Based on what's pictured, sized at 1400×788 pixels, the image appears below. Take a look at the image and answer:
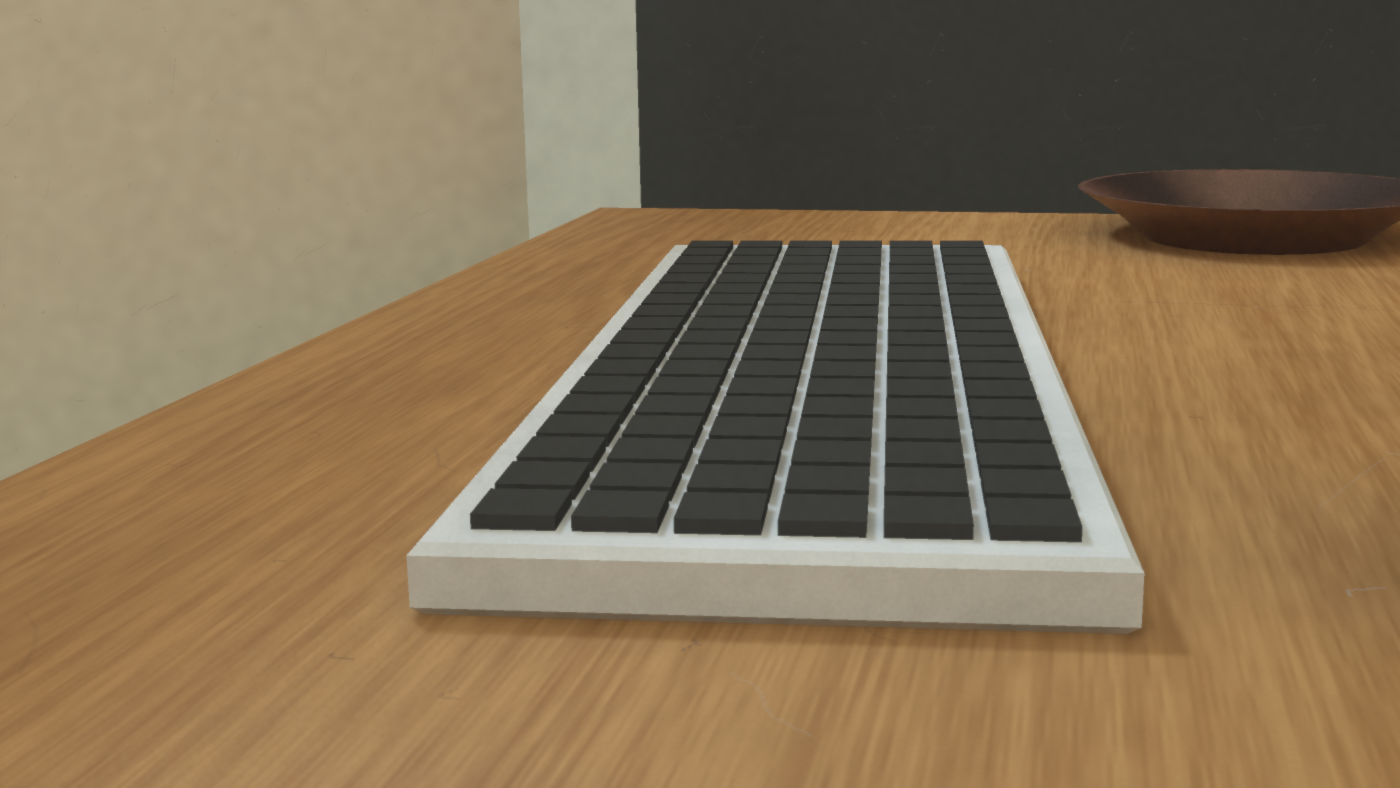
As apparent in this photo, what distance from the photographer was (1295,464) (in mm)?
379

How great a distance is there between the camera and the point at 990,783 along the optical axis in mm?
229

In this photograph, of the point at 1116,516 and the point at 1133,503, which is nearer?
the point at 1116,516

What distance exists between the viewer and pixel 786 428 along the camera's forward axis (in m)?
0.361

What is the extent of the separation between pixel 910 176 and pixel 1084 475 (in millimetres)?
638

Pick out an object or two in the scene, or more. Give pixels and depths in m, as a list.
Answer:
- keyboard [799,458]: 0.330 m

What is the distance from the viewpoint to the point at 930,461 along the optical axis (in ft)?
1.071

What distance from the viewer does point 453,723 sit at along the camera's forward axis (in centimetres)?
25.1

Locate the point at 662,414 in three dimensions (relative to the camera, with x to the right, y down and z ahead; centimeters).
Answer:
(-0.9, 0.5, 36.9)

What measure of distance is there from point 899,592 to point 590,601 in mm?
55

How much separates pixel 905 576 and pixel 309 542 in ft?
0.425

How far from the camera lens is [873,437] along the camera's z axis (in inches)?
14.01

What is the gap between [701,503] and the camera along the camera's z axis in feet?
0.991

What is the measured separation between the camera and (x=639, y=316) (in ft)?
1.579

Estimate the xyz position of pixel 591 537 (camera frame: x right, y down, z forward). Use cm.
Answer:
(-2.0, 2.6, 29.4)

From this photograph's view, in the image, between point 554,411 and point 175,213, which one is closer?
point 554,411

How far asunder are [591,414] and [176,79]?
0.246 meters

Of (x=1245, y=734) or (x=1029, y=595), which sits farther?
(x=1029, y=595)
